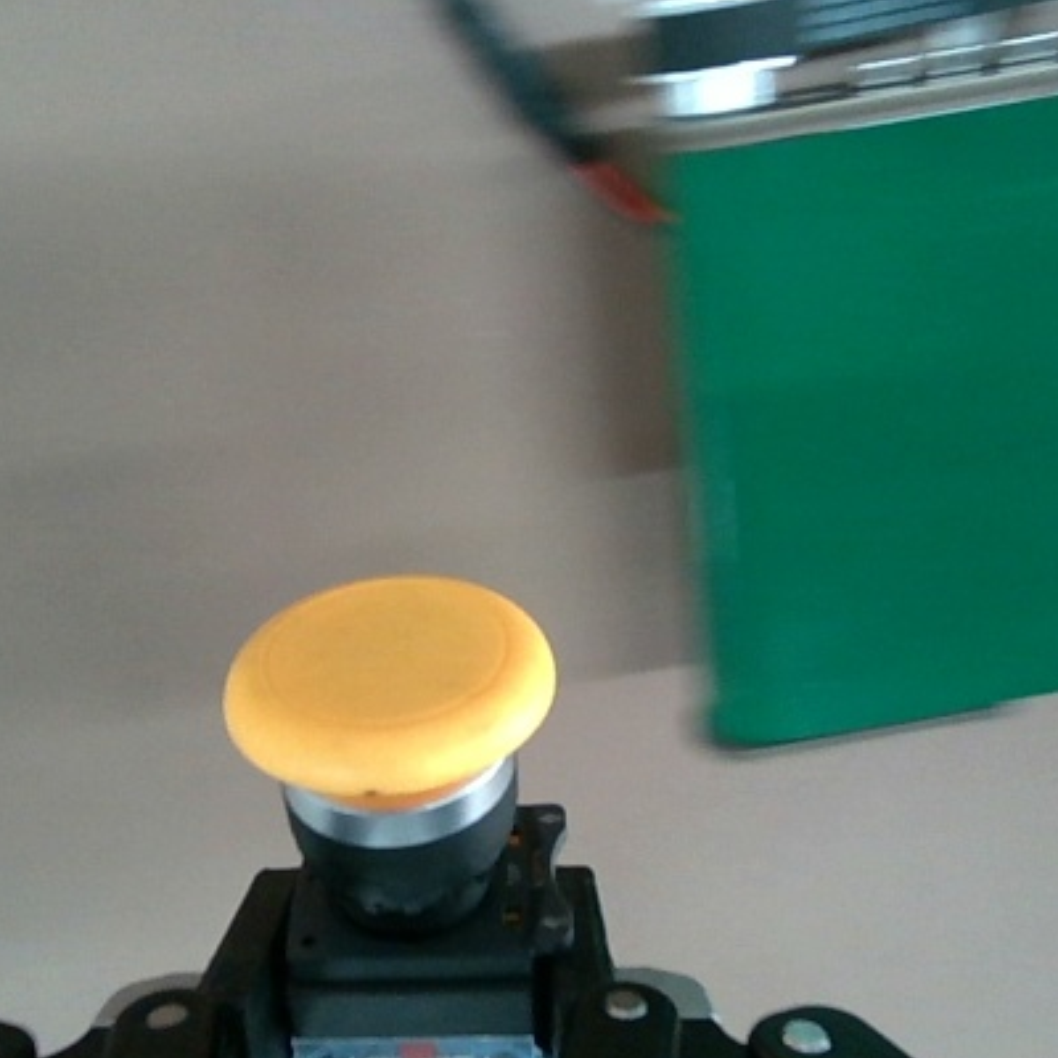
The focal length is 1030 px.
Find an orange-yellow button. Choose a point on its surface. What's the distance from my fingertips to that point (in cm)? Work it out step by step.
Where the fingertips would meet: at (425, 925), depth ≈ 16.4 cm
Orange-yellow button: at (390, 686), depth ≈ 11.5 cm
Ahead = object depth - fingertip depth = 11.5 - 16.4 = -4.9 cm
Right of the fingertips ≈ -0.1 cm
Down from the fingertips ≈ -4.6 cm
Total distance = sqrt(ahead^2 + right^2 + down^2) = sqrt((-4.9)^2 + (-0.1)^2 + (-4.6)^2) = 6.7 cm
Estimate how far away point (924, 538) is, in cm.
24.0
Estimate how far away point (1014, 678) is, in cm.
25.9
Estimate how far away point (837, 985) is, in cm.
42.1
